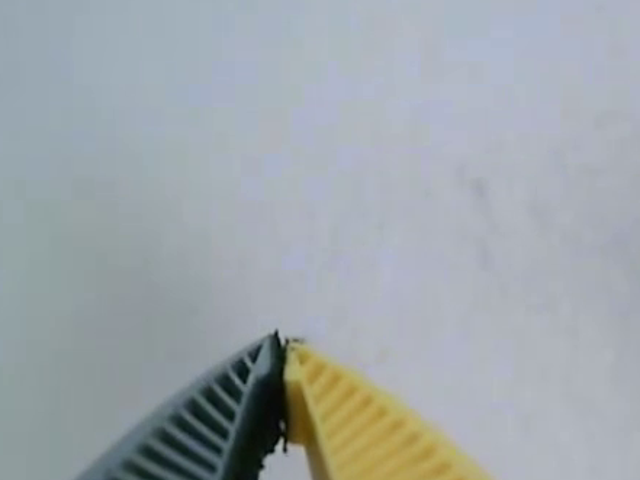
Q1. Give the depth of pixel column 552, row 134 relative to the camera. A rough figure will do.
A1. about 11 in

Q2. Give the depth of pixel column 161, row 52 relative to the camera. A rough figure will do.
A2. about 14 in

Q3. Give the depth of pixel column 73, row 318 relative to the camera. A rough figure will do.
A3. about 12 in

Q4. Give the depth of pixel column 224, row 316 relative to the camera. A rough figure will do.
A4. about 11 in

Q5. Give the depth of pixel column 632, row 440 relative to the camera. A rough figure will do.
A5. about 9 in

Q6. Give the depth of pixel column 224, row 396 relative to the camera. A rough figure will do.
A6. about 4 in

